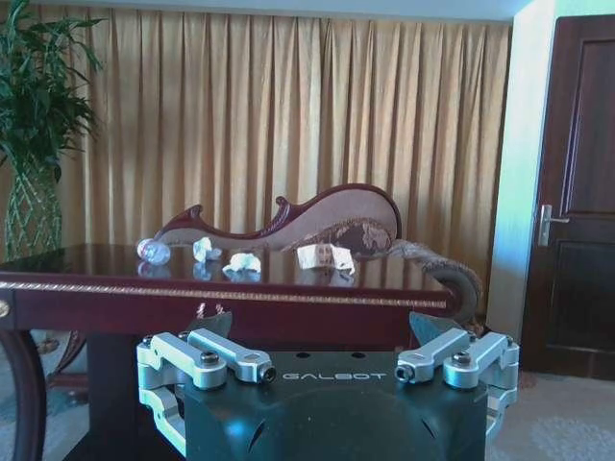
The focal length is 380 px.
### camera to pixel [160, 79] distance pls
295 centimetres.

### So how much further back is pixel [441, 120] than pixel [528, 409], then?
119 centimetres.

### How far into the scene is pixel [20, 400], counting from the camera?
103 centimetres.

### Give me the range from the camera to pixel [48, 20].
288 centimetres.

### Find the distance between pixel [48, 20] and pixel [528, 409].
412 centimetres.

